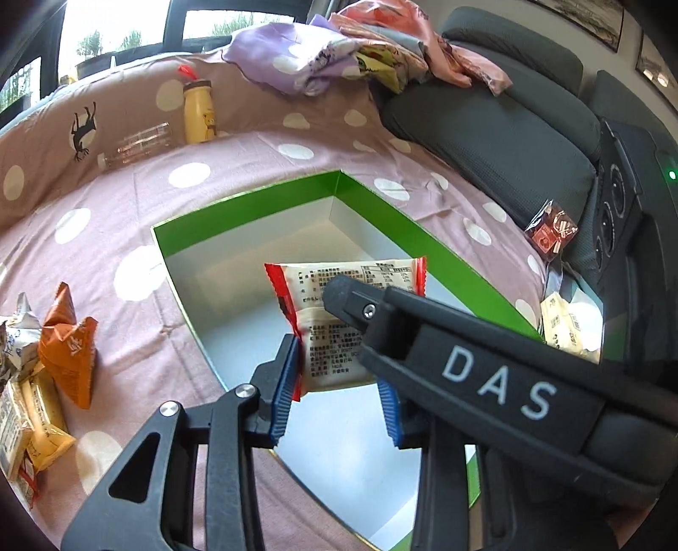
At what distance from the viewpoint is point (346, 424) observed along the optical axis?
6.82 inches

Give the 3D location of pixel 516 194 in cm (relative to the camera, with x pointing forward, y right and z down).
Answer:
(54.6, 46.7, -21.9)

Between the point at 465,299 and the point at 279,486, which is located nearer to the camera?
the point at 279,486

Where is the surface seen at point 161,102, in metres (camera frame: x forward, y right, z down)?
(0.348, -0.368, -0.360)

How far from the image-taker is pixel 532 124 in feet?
1.663

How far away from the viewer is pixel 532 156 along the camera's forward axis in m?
0.509

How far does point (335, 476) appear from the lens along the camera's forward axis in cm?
14.5

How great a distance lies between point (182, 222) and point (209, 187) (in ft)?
0.557

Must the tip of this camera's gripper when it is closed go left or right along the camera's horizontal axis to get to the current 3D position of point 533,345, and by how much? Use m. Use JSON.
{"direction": "right", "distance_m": 0.032}

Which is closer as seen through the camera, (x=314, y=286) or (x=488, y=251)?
(x=314, y=286)

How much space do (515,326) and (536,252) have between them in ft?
1.484

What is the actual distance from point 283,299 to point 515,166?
715 mm

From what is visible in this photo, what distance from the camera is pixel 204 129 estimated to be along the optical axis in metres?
0.407

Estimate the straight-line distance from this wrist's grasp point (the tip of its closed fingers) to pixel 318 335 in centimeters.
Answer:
1.7

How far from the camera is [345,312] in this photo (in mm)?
101

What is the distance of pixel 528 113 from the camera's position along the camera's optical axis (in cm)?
51.4

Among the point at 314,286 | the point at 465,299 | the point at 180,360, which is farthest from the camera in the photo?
the point at 465,299

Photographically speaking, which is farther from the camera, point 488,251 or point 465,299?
point 488,251

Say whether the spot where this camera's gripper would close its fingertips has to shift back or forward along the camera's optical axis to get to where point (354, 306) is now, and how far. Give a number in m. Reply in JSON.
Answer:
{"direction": "back", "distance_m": 0.033}

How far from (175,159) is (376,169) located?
0.386 m

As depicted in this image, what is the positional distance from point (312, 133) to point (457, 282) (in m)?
0.503

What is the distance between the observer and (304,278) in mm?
131

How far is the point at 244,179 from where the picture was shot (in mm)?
348

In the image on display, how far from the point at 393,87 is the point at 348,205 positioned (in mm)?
672

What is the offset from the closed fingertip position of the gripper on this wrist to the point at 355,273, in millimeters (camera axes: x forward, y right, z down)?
(5, 9, -37)

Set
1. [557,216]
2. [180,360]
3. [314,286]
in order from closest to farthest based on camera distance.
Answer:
[314,286]
[180,360]
[557,216]

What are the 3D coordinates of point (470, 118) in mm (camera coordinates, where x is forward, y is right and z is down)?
(576, 379, -457)
